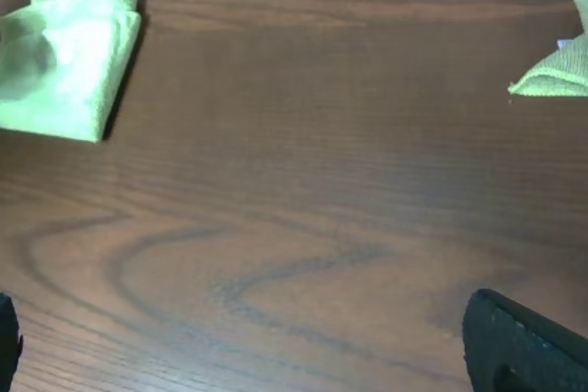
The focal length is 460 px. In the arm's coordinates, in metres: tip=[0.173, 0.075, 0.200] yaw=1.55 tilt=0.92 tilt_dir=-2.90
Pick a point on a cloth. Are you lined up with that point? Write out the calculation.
Cloth: pixel (70, 34)
Spot straight below the gripper: (350, 360)
Gap right in the picture: about -0.229 m
Gap up in the picture: about 0.284 m
Picture right, in the arm's axes = (cos(yaw), sin(yaw)) = (cos(1.55), sin(1.55)) = (0.021, 1.000)
Picture up, in the arm's axes = (-sin(yaw), cos(yaw)) = (-1.000, 0.021)
Move = gap right * picture right + gap up * picture up = -0.229 * (0.021, 1.000) + 0.284 * (-1.000, 0.021) = (-0.289, -0.223) m
Goal = tip + move = (0.173, 0.075) + (-0.289, -0.223) = (-0.116, -0.148) m
Length of the move = sqrt((-0.289)^2 + (-0.223)^2) = 0.365 m
Lined up (within 0.02 m)? 0.365 >= 0.02, so no
